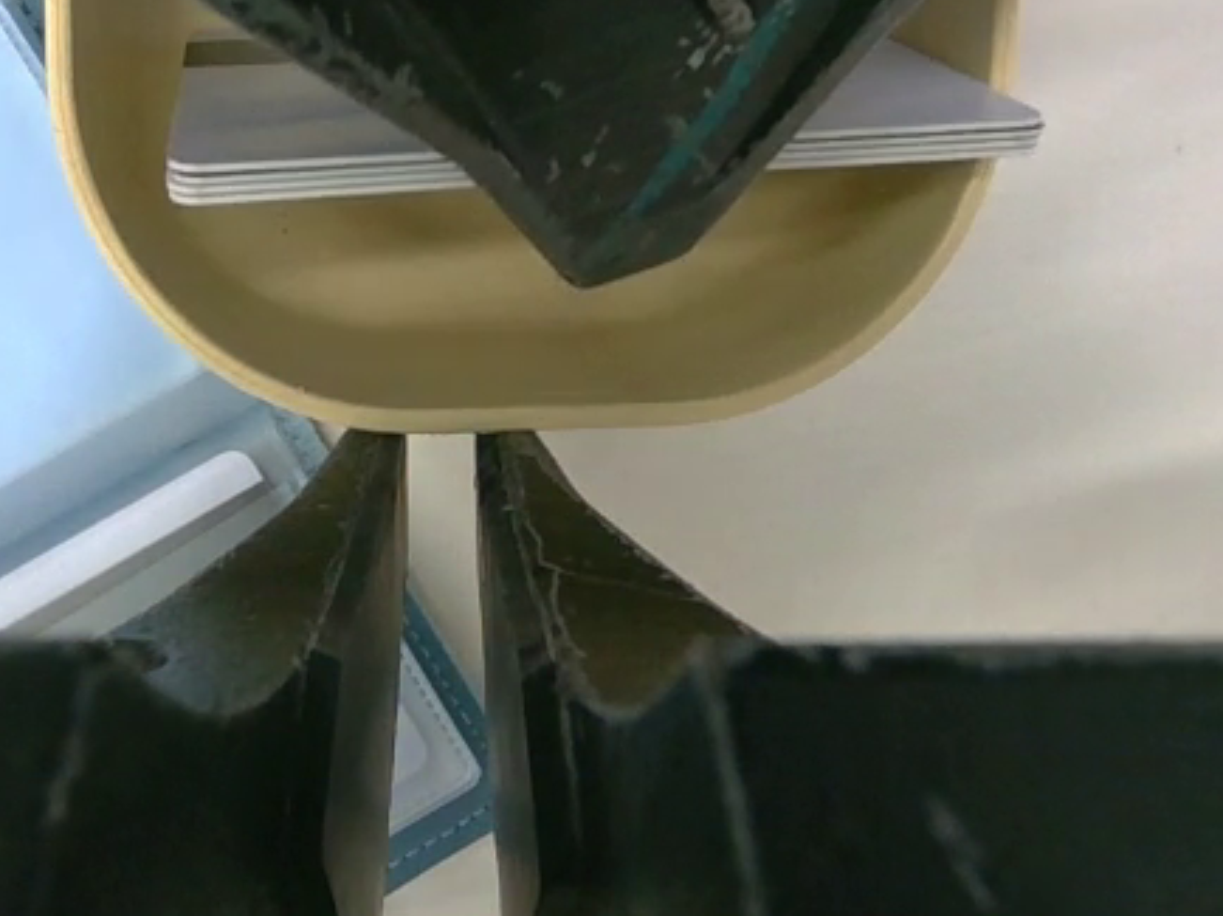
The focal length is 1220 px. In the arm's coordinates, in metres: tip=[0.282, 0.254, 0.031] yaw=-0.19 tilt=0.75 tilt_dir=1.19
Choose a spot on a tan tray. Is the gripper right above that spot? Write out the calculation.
Tan tray: at (379, 308)
Where the gripper would land: (409, 380)
Gap right in the image ≈ -0.008 m
Gap up in the image ≈ 0.014 m
Image right, in the arm's axes = (cos(yaw), sin(yaw)) = (cos(-0.19), sin(-0.19)) = (0.982, -0.189)
Image up, in the arm's axes = (-sin(yaw), cos(yaw)) = (0.189, 0.982)
Move = gap right × image right + gap up × image up = -0.008 × (0.982, -0.189) + 0.014 × (0.189, 0.982) = (-0.005, 0.015) m
Goal = tip + move = (0.282, 0.254) + (-0.005, 0.015) = (0.277, 0.269) m
Length of the move = √((-0.005)² + 0.015²) = 0.016 m
Lined up (within 0.02 m)? 0.016 < 0.02, so yes
